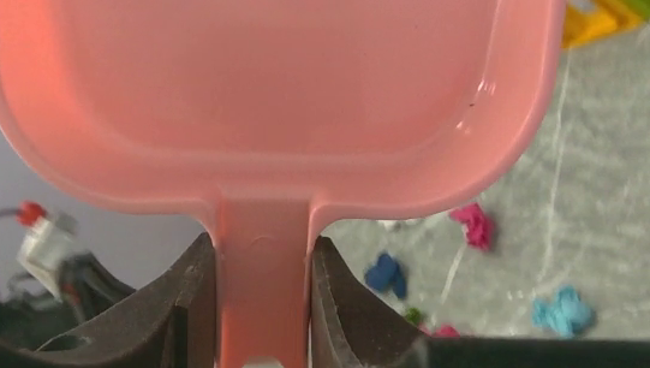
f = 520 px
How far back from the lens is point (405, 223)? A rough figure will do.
65 cm or so.
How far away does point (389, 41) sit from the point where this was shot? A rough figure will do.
It's 15 cm away.
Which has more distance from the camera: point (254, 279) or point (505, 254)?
Looks like point (505, 254).
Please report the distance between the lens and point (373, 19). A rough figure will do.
14 cm from the camera.
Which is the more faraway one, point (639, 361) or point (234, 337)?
Point (234, 337) is further.
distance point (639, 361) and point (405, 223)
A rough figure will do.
About 62 cm apart.
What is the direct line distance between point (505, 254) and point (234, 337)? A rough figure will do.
My estimate is 46 cm.
